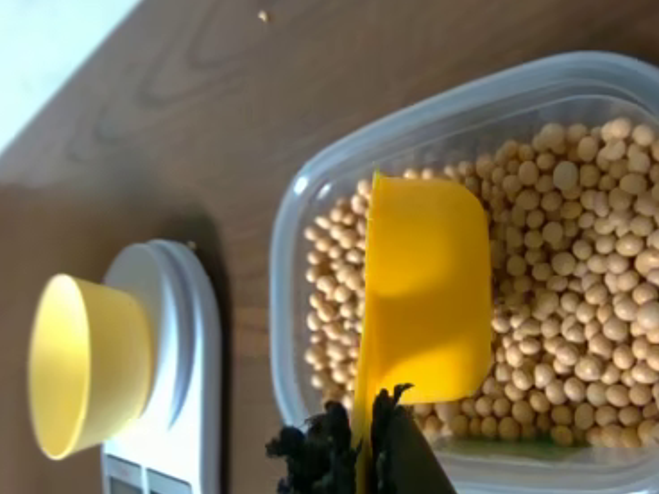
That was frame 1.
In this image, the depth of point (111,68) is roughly 0.612 m.
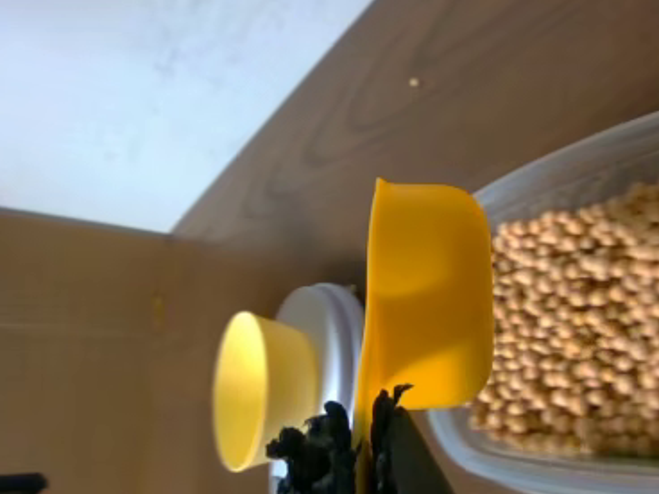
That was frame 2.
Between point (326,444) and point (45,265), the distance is 1.188 m.
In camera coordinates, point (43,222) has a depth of 1.155 m.
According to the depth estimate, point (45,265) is 1.137 m from the camera.
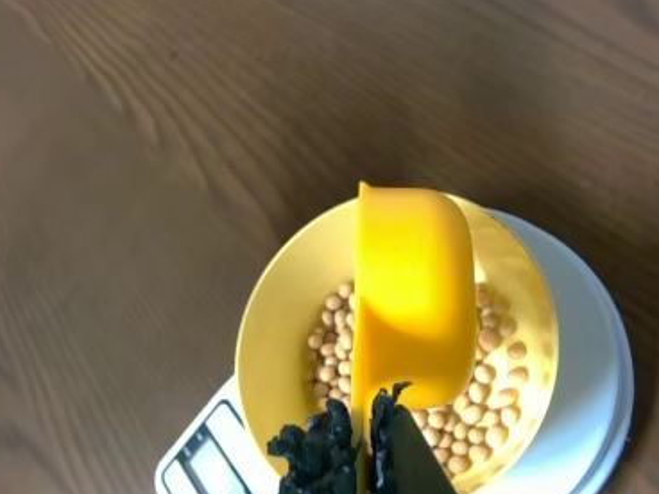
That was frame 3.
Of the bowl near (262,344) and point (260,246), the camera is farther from point (260,246).
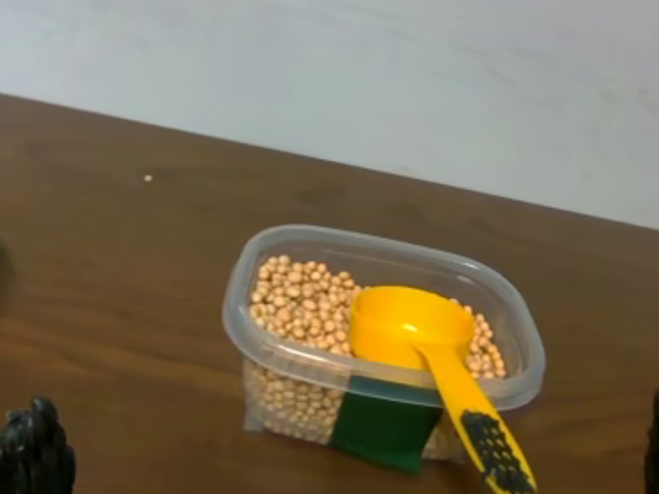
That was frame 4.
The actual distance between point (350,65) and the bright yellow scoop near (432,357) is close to 0.386 m.
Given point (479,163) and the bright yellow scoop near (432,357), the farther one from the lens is point (479,163).
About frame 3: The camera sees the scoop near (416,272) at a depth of 0.141 m.
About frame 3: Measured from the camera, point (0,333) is 0.418 m away.
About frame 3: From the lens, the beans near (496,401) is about 0.218 m away.
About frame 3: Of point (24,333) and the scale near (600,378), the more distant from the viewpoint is point (24,333).
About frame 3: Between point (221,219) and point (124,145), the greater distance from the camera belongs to point (124,145).
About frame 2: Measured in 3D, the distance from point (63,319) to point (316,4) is 0.847 m.
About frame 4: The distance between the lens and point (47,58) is 0.575 m.
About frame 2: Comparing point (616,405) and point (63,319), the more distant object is point (63,319).
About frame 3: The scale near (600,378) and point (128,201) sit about 0.331 m from each other.
